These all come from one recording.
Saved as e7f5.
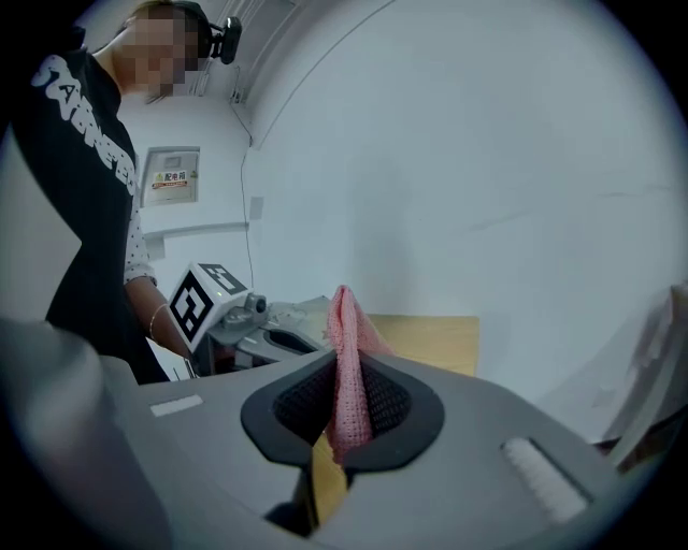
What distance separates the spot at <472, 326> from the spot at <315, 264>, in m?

0.712 m

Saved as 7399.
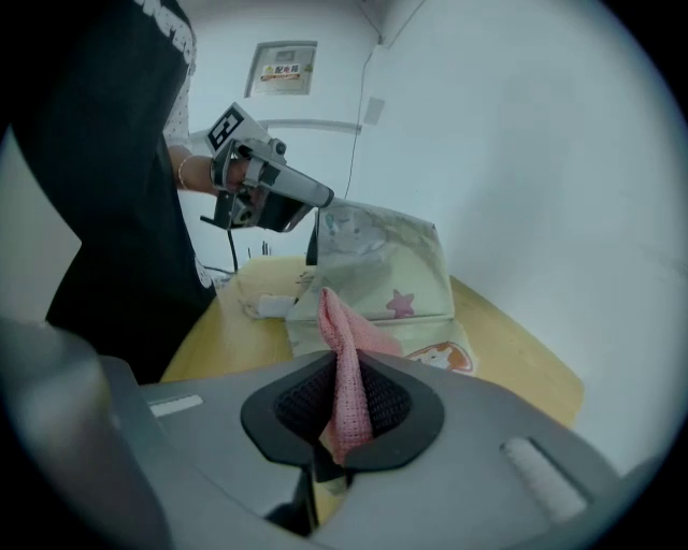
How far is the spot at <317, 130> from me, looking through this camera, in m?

0.929 m

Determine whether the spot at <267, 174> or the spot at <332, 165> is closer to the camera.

the spot at <267, 174>

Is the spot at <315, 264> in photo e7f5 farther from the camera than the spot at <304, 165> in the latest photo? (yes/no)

no

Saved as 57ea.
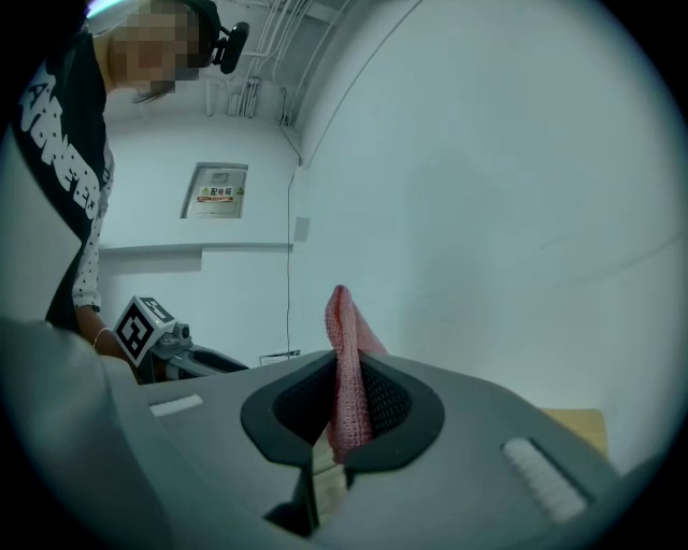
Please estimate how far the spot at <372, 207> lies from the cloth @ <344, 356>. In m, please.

0.562 m

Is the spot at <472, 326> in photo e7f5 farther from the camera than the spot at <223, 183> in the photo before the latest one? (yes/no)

yes

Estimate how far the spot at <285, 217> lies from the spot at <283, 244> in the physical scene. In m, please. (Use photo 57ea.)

0.231 m

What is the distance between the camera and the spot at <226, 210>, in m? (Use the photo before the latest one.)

0.173 m

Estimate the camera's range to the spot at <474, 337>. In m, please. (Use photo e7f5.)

0.302 m

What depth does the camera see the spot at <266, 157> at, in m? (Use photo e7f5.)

1.044 m

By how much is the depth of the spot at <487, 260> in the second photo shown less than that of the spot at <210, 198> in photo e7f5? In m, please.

0.645 m

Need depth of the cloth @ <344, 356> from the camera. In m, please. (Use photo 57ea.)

0.088 m

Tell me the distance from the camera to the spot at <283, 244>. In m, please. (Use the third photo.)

1.177 m

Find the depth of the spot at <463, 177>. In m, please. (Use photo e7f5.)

0.335 m

